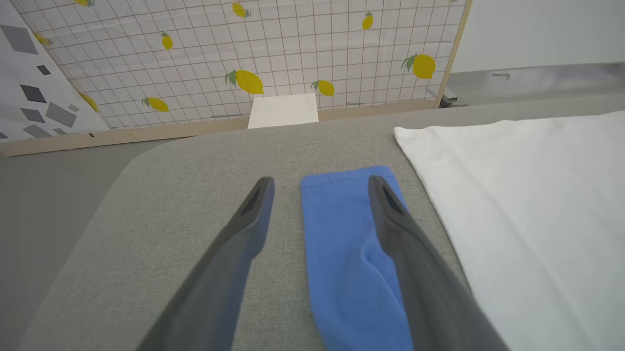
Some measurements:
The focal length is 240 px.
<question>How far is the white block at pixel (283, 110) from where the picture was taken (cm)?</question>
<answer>Approx. 77.0 cm</answer>
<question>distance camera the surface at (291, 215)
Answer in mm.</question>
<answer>Approx. 241 mm</answer>
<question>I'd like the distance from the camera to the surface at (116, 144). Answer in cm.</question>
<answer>Approx. 92.3 cm</answer>
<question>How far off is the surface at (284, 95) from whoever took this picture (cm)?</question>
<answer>Approx. 83.0 cm</answer>
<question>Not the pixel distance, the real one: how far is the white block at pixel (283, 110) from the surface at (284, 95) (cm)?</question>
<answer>Approx. 9.0 cm</answer>
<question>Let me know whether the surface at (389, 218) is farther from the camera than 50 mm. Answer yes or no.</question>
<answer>Yes</answer>
